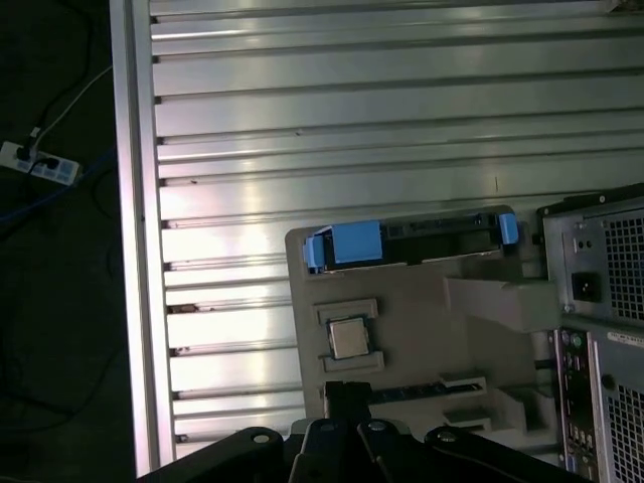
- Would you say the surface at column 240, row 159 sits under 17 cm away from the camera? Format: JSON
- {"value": false}
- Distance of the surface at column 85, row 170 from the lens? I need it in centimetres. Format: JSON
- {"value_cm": 120.3}
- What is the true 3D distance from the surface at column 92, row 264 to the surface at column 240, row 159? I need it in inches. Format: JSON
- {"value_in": 40.3}
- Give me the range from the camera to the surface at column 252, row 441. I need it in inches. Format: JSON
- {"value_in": 4.2}
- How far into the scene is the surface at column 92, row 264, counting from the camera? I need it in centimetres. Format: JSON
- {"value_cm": 119.1}
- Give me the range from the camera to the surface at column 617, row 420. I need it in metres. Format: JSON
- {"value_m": 0.299}
